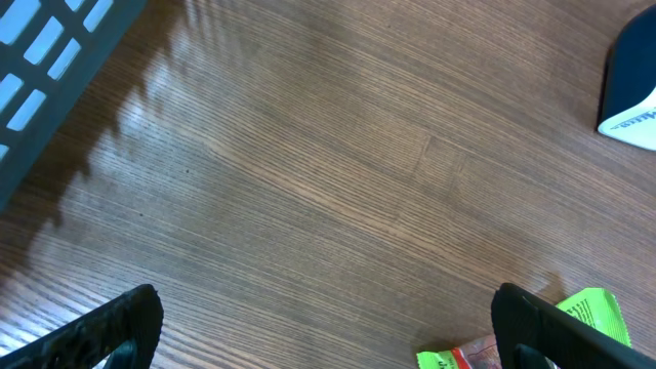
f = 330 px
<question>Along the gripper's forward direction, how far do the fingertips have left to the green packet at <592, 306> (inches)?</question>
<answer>5.6 in.</answer>
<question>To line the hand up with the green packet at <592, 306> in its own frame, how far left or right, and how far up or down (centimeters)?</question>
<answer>23.0 cm right; 15.0 cm down.</answer>
